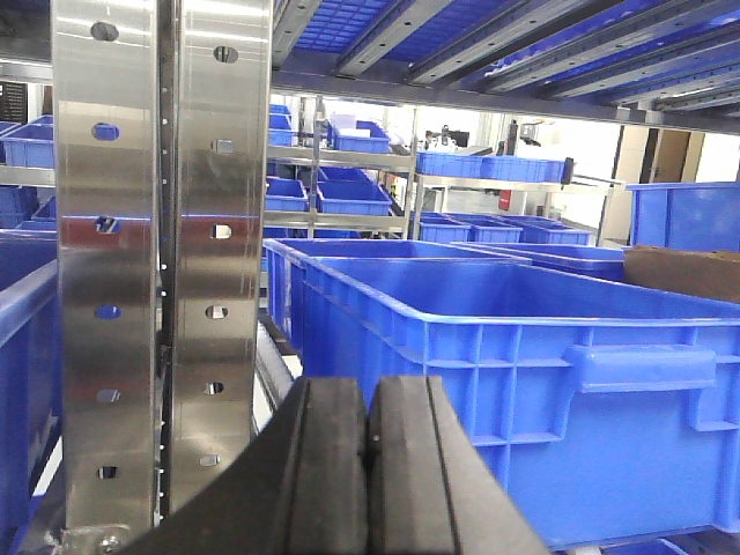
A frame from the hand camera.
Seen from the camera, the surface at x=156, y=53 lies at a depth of 0.295 meters.
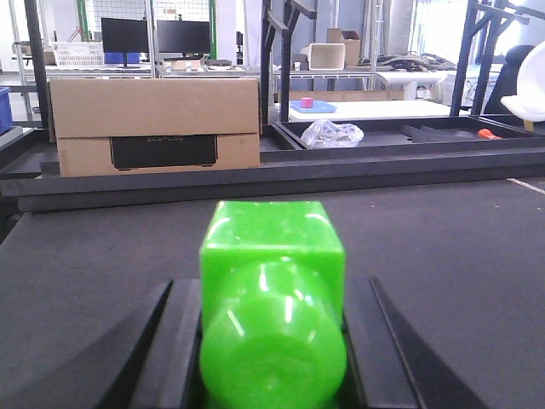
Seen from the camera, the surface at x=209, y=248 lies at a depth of 0.090 meters.
